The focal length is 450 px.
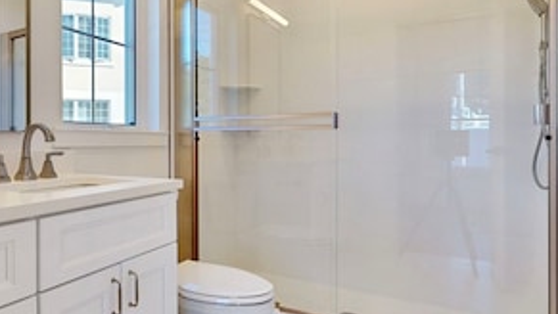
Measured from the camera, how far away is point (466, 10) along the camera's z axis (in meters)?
2.64

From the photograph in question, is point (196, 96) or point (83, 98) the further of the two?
point (196, 96)

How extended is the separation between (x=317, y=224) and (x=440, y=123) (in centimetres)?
85

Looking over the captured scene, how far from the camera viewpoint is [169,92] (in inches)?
91.3

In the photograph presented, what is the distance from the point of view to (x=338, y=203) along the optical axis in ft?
9.32

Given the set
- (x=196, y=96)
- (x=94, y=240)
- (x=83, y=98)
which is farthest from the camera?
(x=196, y=96)

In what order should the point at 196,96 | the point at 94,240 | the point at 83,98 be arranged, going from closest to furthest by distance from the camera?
the point at 94,240, the point at 83,98, the point at 196,96

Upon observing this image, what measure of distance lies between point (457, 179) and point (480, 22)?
0.80 metres

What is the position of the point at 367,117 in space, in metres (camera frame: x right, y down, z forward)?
(0.44, -0.23, 2.79)

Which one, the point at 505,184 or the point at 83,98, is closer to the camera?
the point at 83,98

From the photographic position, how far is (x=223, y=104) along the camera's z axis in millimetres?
2668

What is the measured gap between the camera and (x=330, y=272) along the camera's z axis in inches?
110

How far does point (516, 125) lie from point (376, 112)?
2.01ft

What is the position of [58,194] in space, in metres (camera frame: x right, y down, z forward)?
(-0.57, 0.10, 1.07)

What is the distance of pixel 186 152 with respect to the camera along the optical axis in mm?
2432

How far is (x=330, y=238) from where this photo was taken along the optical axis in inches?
112

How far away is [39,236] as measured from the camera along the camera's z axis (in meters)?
0.93

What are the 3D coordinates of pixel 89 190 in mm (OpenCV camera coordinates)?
(-519, 94, 1148)

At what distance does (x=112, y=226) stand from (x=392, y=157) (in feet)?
6.27

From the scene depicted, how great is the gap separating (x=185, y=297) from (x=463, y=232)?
63.6 inches

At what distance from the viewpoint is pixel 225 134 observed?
106 inches

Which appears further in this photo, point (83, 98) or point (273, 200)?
point (273, 200)

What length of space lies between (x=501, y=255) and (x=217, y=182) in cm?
143
